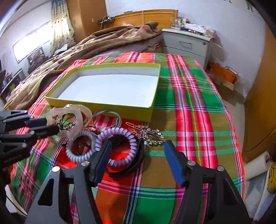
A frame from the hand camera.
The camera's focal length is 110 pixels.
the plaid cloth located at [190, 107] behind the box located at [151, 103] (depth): 3.5 cm
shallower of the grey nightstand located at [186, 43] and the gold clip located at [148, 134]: The gold clip
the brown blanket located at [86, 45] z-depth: 85.1 cm
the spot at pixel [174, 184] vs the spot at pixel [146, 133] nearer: The spot at pixel [174, 184]
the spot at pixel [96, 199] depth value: 9.6 cm
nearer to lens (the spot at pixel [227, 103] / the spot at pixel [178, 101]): The spot at pixel [178, 101]
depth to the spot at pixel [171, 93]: 20.7 cm
